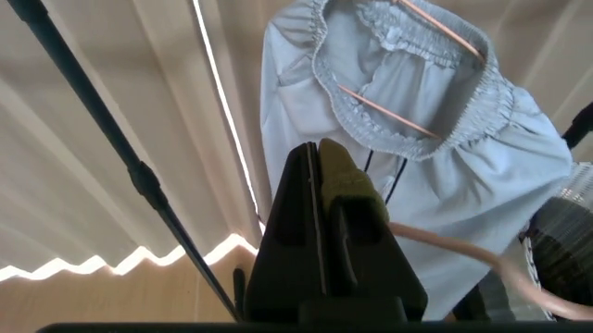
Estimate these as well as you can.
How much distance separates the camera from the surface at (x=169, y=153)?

699 mm

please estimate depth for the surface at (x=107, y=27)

468 mm

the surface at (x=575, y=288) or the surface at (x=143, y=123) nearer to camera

The surface at (x=143, y=123)

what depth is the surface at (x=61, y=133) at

620 mm

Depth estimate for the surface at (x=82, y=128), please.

611 mm

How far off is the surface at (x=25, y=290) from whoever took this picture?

1156 mm

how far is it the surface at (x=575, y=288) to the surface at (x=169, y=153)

1224 mm

